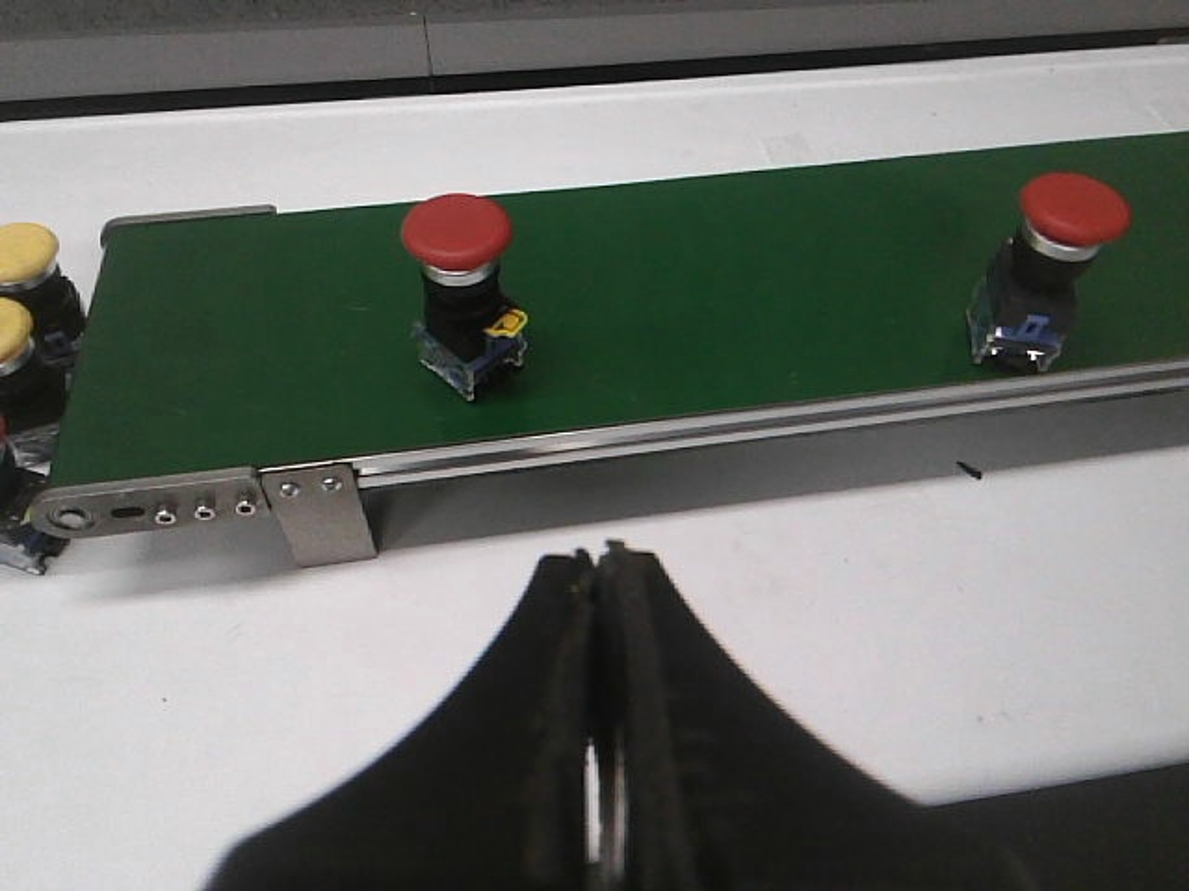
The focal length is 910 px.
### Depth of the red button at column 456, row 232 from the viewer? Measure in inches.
Looks like 12.7 in.

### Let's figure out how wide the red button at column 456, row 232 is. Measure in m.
It's about 0.039 m across.

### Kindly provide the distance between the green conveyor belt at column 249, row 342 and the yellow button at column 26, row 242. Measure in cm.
Around 12.6 cm, point to point.

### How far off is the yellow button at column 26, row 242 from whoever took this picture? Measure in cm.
The camera is 41.6 cm from the yellow button at column 26, row 242.

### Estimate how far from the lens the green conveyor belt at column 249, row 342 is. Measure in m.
The green conveyor belt at column 249, row 342 sits about 0.383 m away.

